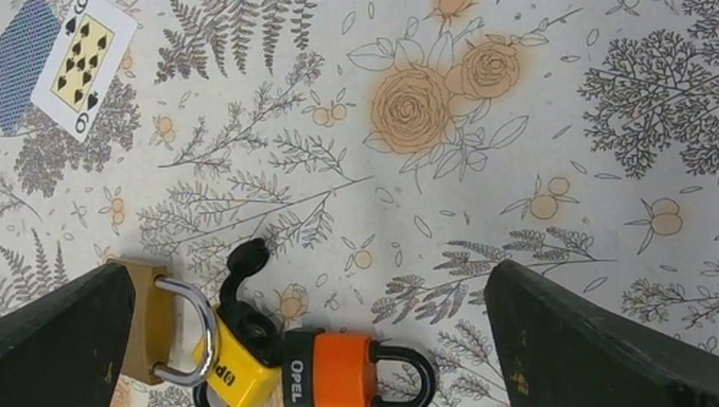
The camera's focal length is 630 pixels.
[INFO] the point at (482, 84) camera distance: 29 cm
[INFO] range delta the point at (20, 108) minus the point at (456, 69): 12 cm
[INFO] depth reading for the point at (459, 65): 30 cm
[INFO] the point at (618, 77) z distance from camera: 27 cm
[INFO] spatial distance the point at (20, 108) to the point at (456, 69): 31 cm
